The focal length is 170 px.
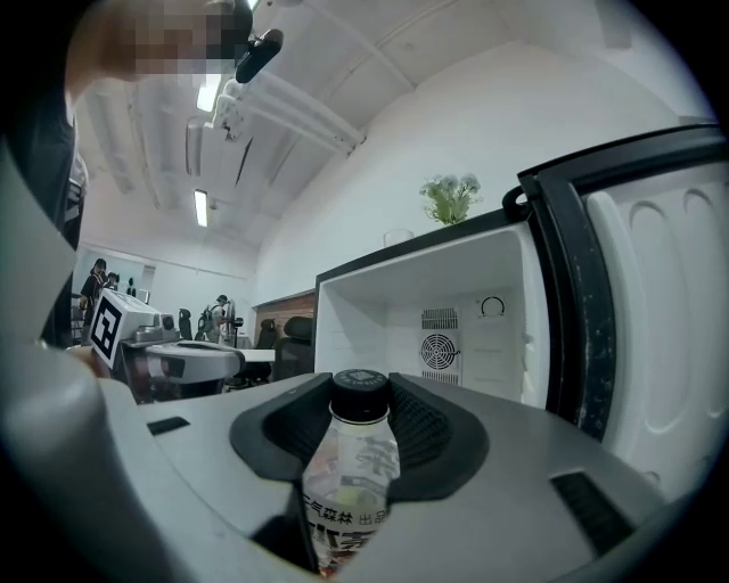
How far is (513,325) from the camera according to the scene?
27.2cm

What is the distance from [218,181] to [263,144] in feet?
2.57

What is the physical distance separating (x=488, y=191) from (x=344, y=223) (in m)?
1.02

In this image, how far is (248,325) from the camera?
3839mm

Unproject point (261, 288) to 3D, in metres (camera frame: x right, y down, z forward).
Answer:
(-2.070, 0.008, 3.184)

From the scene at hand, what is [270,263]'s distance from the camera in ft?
9.58

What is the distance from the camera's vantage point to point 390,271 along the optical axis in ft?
0.92

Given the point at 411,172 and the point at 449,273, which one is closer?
the point at 449,273

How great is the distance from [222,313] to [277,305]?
4.718 feet

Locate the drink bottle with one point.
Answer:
[351, 461]

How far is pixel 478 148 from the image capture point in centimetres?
61.1

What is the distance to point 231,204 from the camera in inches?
105.12

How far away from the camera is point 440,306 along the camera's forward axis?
39.4 cm

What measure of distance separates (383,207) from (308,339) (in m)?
0.97

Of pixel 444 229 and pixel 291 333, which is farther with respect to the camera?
pixel 291 333

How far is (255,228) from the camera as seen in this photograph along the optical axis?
11.372ft

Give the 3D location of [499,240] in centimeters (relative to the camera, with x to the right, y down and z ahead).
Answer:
(15.0, -5.3, 15.8)

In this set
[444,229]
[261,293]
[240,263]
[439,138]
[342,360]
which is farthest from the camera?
[240,263]
